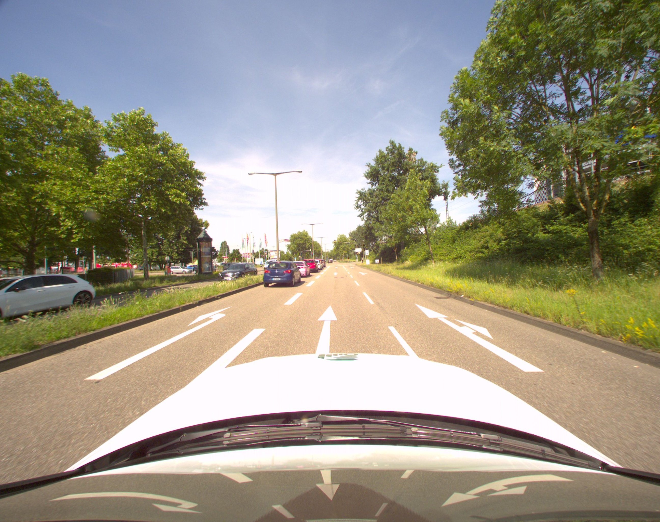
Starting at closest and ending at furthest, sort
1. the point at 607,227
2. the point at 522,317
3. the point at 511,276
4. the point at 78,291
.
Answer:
the point at 522,317
the point at 78,291
the point at 511,276
the point at 607,227

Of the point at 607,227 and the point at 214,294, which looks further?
the point at 607,227

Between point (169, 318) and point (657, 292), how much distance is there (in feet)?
40.6

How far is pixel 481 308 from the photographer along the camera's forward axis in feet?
24.0

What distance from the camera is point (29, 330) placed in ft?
13.8

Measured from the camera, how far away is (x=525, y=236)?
15.1 metres

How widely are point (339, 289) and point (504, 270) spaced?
27.8ft

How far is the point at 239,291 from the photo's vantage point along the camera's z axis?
11.9 metres

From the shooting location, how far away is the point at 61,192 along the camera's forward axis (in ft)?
50.8

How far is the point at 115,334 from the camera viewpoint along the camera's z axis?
16.8 ft

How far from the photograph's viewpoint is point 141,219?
2232 centimetres

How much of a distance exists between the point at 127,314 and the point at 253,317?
2.91 meters

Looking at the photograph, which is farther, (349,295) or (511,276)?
(511,276)

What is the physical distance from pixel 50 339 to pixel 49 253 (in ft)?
99.8

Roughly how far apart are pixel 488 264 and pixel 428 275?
12.6ft

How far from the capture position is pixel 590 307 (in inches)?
187

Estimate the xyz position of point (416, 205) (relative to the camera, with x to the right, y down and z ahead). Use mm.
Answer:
(6616, -4283, 19896)

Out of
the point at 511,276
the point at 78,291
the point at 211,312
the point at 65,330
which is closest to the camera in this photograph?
the point at 65,330

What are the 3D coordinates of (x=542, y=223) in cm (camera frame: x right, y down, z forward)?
(1407, -239, 1668)

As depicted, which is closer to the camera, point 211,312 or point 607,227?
point 211,312

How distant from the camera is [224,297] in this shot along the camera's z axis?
33.7ft

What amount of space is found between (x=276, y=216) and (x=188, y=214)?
7706mm

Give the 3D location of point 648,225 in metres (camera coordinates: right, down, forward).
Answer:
(13.94, -1.48, 10.97)
